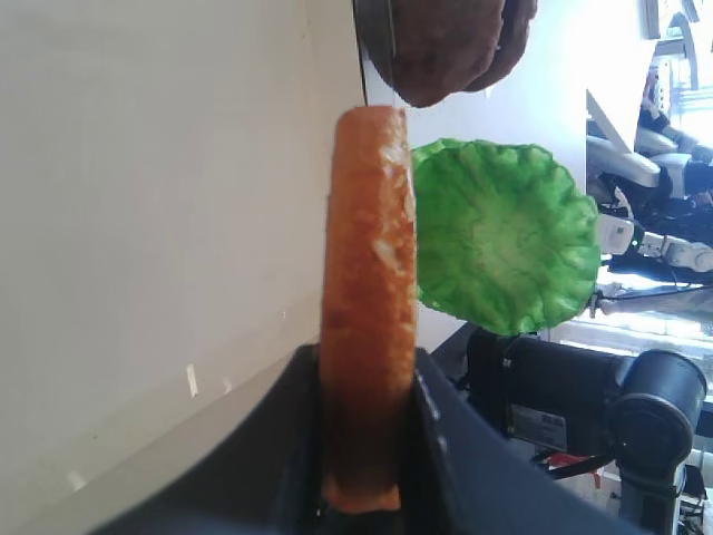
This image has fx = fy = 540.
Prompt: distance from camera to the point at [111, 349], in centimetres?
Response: 21.4

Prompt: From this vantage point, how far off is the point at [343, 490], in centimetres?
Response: 10.5

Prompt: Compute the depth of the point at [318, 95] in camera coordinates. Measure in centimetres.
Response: 29.1

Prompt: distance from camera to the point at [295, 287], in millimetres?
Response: 291

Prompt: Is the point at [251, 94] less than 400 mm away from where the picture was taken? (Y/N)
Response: Y.

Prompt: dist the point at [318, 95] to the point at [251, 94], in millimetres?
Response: 46

